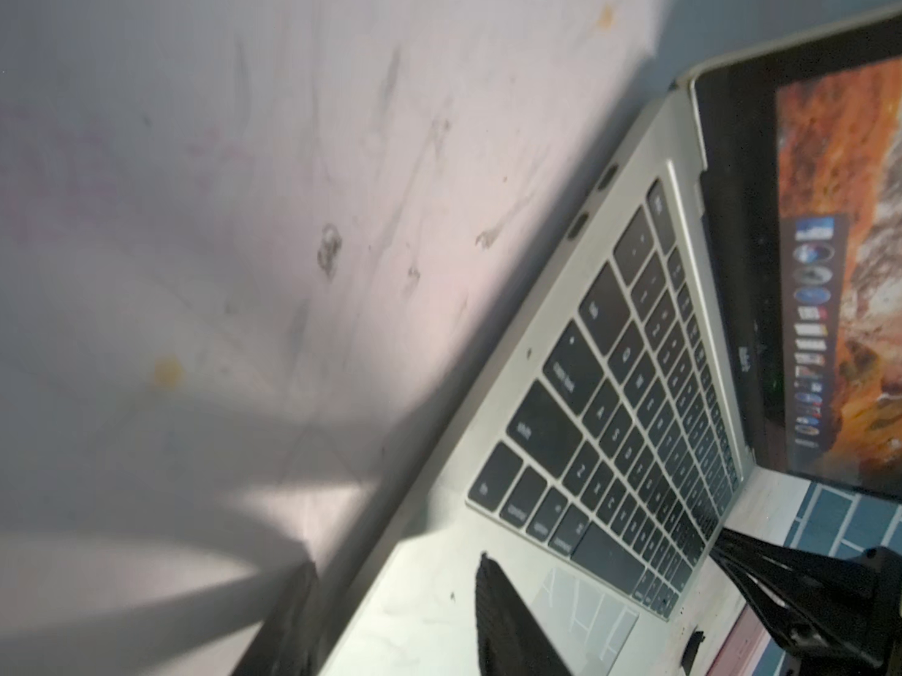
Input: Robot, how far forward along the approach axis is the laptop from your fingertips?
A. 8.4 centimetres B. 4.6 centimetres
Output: A.
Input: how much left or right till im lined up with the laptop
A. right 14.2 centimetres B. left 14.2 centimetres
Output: A.
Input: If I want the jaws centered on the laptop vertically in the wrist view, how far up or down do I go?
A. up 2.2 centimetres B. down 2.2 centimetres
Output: A.
